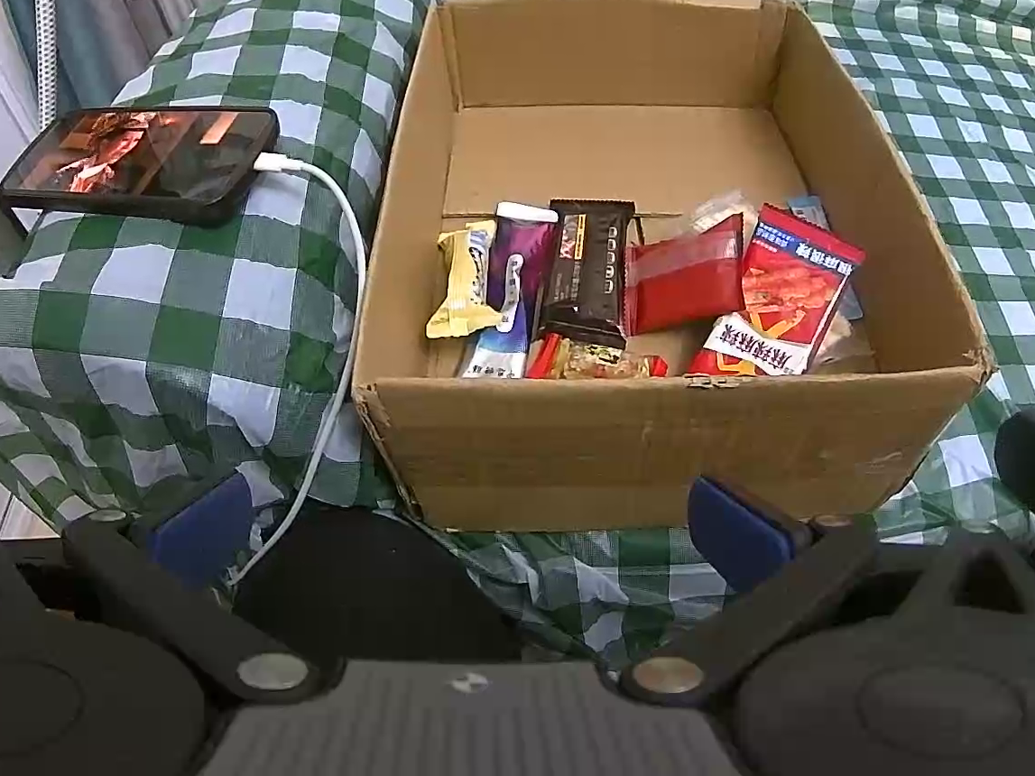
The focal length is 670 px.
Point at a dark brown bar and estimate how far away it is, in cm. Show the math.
Location: (587, 271)
Opposite edges: (548, 271), (625, 276)
Apparent span = sqrt((625 - 548)^2 + (276 - 271)^2) = 77 px
True span ≈ 4.5 cm
Distance = focal length * true span / apparent span = 670 * 4.5 / 77 = 39.2 cm
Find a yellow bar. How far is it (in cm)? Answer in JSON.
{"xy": [462, 280], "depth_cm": 36.4}
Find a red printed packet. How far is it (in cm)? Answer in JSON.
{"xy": [790, 289], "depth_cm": 32.9}
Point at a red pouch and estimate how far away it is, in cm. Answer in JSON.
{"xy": [686, 271], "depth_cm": 35.5}
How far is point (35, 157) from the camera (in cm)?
31.3
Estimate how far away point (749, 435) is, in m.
0.262
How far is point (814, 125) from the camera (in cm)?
41.8
